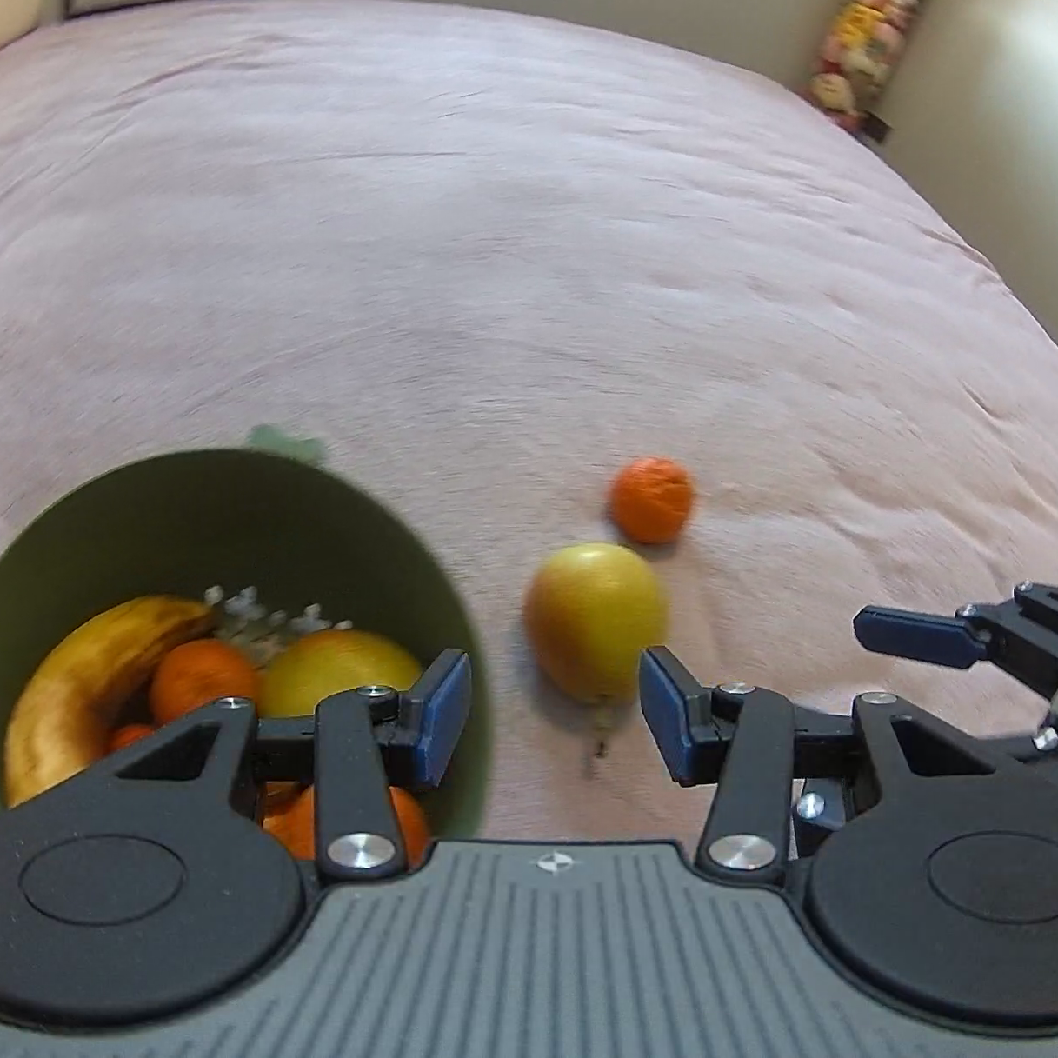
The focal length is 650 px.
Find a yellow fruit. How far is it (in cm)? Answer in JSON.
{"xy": [595, 604], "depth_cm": 26.1}
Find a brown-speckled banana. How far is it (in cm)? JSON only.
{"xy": [64, 715], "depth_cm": 17.0}
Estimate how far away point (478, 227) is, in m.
0.51
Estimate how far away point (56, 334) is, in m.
0.33
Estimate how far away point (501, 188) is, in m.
0.56
